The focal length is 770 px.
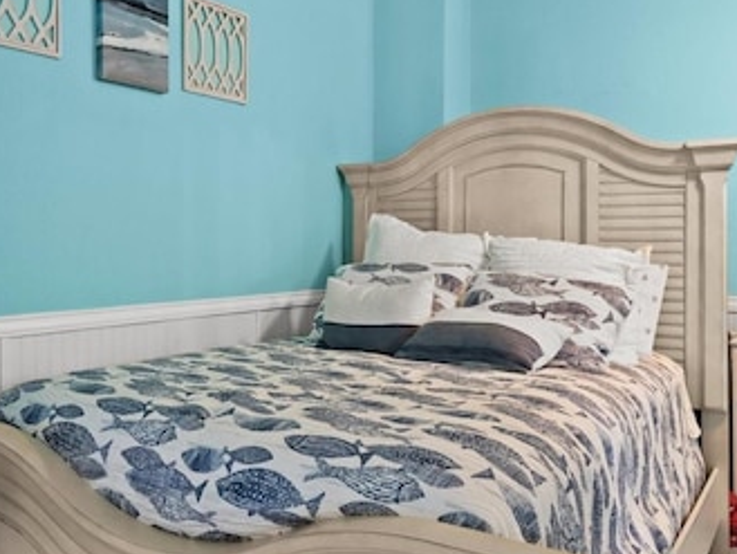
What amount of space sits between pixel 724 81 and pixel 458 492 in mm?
2791

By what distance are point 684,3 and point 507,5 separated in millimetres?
812

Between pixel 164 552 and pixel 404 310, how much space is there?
55.2 inches

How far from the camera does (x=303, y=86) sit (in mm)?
3432

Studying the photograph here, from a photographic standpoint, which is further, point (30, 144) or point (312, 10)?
point (312, 10)

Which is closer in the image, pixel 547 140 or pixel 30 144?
pixel 30 144

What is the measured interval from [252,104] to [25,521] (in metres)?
1.89

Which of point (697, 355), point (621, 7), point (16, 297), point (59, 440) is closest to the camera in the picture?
point (59, 440)

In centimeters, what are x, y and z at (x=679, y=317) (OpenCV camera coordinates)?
(118, 15, 310)

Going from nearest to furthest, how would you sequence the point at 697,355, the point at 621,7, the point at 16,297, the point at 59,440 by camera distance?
the point at 59,440 → the point at 16,297 → the point at 697,355 → the point at 621,7

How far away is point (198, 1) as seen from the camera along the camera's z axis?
278cm

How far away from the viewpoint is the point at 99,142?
242 cm

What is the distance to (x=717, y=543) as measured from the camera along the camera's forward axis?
9.79 feet

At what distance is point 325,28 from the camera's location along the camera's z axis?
3576mm

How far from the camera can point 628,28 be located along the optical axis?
362cm

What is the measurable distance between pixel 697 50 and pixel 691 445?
172 centimetres

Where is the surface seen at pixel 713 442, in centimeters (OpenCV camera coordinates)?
(127, 61, 306)

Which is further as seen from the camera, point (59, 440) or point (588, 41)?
point (588, 41)

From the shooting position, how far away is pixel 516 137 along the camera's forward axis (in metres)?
3.39

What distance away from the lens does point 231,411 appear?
67.9 inches

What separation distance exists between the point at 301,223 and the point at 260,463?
2.11 meters

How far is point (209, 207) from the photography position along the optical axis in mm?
2909

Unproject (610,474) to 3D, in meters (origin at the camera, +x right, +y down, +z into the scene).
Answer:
(0.54, 0.45, 1.85)
